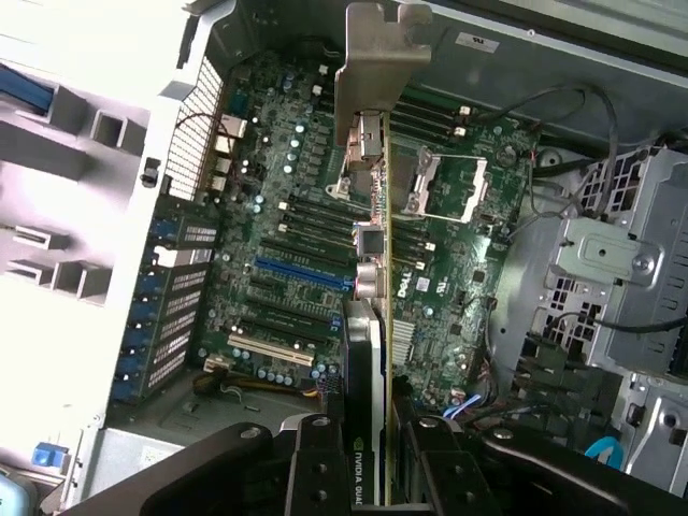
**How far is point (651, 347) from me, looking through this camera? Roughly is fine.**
359 mm

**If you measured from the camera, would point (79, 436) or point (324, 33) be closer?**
Point (79, 436)

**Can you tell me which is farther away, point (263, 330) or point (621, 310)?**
Point (263, 330)

